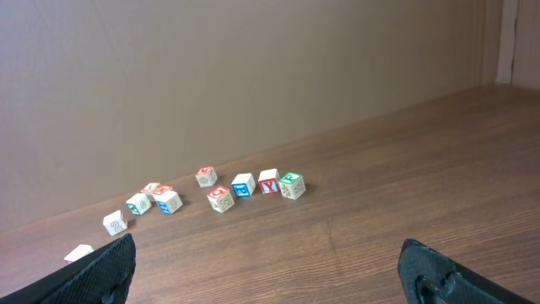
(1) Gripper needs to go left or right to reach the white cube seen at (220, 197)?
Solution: left
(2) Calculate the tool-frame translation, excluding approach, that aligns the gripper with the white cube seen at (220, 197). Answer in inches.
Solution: 3.2 left, 7.4 down
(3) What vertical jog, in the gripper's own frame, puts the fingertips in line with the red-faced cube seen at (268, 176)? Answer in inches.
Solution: 6.3 down
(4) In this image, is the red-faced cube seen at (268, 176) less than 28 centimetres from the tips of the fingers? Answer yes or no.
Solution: No
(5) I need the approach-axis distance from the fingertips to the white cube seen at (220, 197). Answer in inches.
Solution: 12.3
